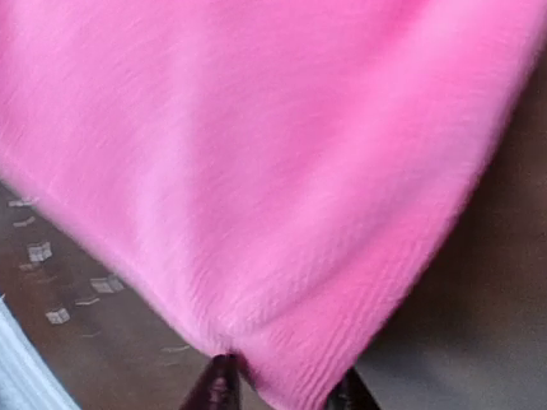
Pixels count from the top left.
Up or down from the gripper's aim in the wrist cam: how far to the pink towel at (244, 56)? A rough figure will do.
up: 7 centimetres
